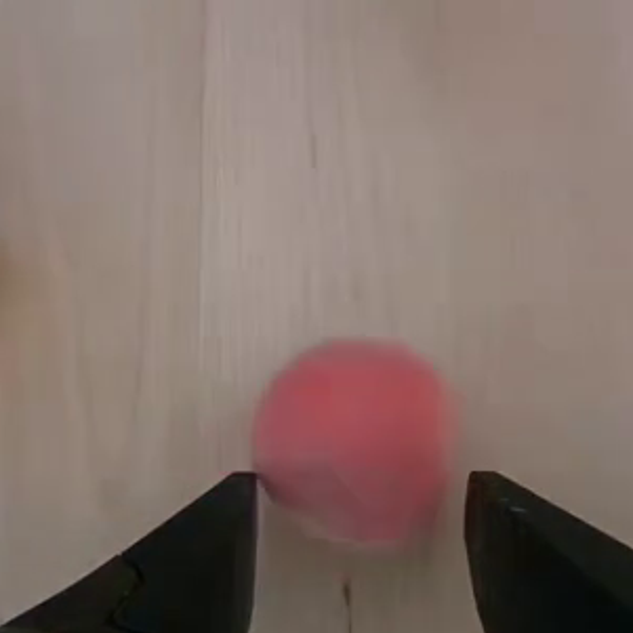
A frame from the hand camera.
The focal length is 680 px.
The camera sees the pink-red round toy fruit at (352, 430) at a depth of 11 centimeters.
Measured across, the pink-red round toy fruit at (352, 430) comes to 3 centimeters.
